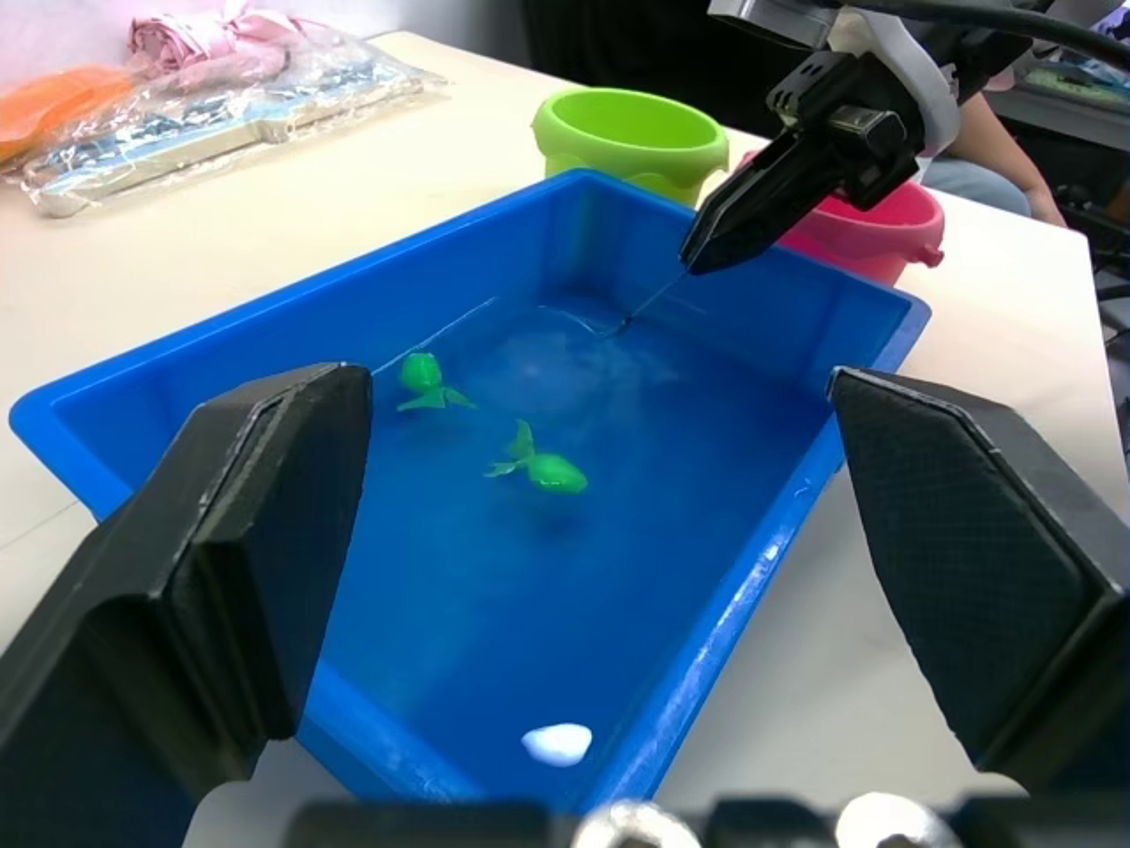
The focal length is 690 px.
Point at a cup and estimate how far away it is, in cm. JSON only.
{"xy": [587, 136], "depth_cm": 38.1}
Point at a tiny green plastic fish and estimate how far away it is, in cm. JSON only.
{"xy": [421, 375], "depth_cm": 29.5}
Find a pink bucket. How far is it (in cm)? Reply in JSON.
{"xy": [873, 246], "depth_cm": 33.6}
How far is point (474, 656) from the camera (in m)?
0.211
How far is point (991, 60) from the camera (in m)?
0.237
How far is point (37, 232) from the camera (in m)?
0.407
